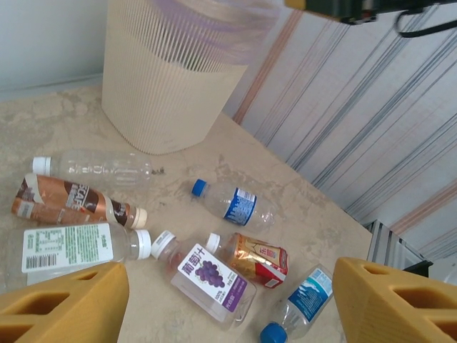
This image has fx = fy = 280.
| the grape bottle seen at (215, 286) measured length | 156 millimetres |
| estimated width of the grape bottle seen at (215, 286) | 64 millimetres |
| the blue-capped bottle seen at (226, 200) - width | 61 millimetres |
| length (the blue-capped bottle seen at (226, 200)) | 156 millimetres |
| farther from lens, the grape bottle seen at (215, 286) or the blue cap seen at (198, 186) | the blue cap |
